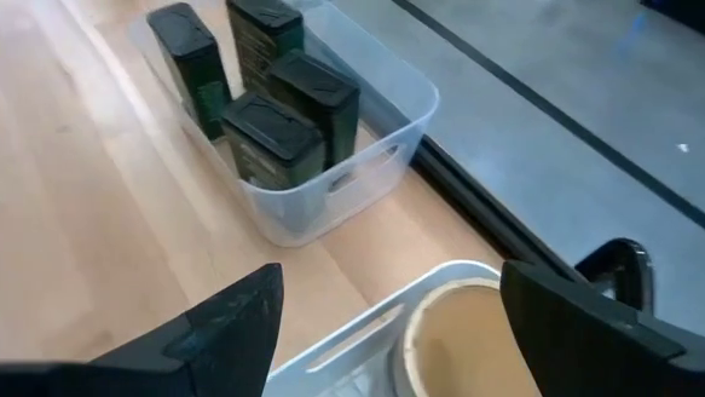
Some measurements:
How far does the hand have to reach forward to get level with the round tan-topped jar at (479, 351) (centimetres)? Number only.
2.0

What lateral and vertical jog brings the TCP onto the line toward the round tan-topped jar at (479, 351) (centimetres)?
right 3.6, then down 4.0

